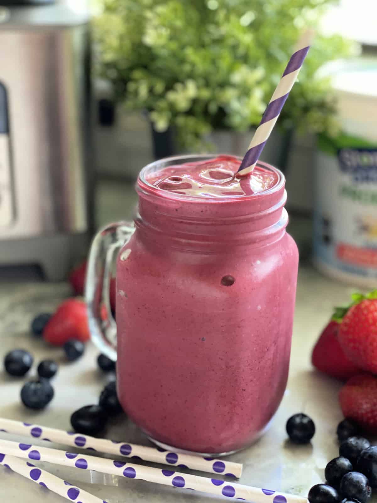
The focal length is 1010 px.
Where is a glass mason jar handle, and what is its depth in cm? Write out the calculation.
Pixel: (102, 284)
Endpoints: (100, 350), (109, 223)
Apparent span = sqrt((109 - 100)**2 + (350 - 223)**2) = 127 px
Actual span ~ 6.5 cm
Depth = focal length * actual span / apparent span = 1010 * 6.5 / 127 = 51.7 cm
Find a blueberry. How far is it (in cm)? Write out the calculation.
Pixel: (89, 420)
Endpoints: (71, 423), (107, 416)
Apparent span = sqrt((107 - 71)**2 + (423 - 416)**2) = 37 px
Actual span ~ 1.7 cm
Depth = focal length * actual span / apparent span = 1010 * 1.7 / 37 = 46.4 cm
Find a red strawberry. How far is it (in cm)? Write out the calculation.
Pixel: (332, 355)
Endpoints: (323, 331), (343, 380)
Apparent span = sqrt((343 - 323)**2 + (380 - 331)**2) = 53 px
Actual span ~ 2.8 cm
Depth = focal length * actual span / apparent span = 1010 * 2.8 / 53 = 53.4 cm
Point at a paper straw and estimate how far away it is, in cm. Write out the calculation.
Pixel: (276, 104)
Endpoints: (243, 175), (311, 30)
Apparent span = sqrt((311 - 243)**2 + (175 - 30)**2) = 160 px
Actual span ~ 6.7 cm
Depth = focal length * actual span / apparent span = 1010 * 6.7 / 160 = 42.3 cm
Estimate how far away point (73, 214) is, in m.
0.61
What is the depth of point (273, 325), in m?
0.44
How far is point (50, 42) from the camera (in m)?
0.56
